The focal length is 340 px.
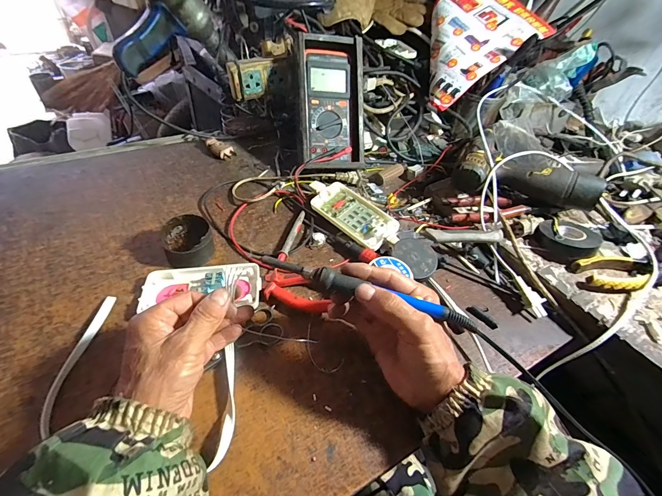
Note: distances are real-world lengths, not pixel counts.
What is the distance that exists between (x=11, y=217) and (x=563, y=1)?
1247 mm

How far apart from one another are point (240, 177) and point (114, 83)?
1535 mm

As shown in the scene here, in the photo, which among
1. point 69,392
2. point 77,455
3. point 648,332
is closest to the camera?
point 77,455

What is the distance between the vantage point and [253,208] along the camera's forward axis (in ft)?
1.664

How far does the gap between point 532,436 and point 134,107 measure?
201.5 centimetres

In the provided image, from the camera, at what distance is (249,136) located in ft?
2.086

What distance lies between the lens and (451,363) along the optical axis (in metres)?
0.282

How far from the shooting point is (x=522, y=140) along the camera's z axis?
60.6 cm

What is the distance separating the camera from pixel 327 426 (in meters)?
0.309

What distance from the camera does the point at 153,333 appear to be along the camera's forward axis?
0.267m

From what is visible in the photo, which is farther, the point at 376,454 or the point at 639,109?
the point at 639,109

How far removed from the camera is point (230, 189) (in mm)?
529

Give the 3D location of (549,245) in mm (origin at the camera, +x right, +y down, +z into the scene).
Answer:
(299, -3, 460)

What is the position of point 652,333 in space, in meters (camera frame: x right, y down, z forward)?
(0.369, 0.098, 0.386)

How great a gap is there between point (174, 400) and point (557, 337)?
0.425m

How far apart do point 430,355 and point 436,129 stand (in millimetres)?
569

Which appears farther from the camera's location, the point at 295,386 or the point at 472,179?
the point at 472,179

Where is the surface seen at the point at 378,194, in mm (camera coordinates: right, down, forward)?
(79, -88, 560)

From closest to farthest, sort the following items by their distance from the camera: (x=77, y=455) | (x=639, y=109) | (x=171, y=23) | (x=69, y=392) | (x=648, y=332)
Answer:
(x=77, y=455) → (x=69, y=392) → (x=648, y=332) → (x=171, y=23) → (x=639, y=109)

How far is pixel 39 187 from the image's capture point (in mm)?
485

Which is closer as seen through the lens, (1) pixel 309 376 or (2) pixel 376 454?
(2) pixel 376 454

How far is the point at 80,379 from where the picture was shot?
1.035ft

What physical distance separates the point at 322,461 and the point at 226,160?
1.571ft
